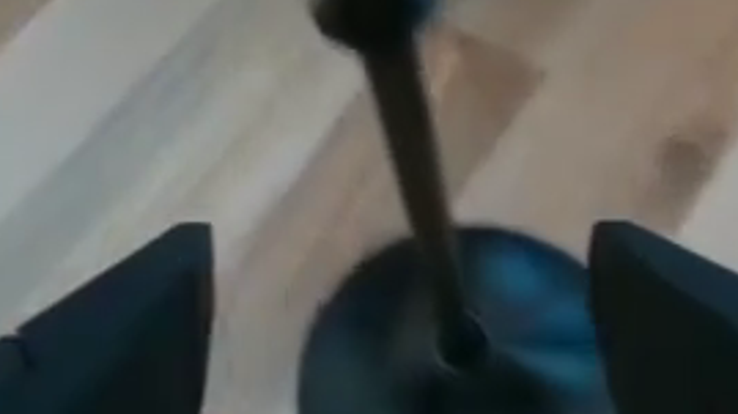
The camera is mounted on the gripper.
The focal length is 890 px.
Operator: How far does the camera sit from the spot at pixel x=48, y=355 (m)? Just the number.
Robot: 0.072
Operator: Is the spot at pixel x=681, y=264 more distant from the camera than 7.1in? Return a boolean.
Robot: False
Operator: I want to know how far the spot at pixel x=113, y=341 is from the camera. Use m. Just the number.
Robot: 0.074
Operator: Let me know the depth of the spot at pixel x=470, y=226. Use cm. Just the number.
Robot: 22.7
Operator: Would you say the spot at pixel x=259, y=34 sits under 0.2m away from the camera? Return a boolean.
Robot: False
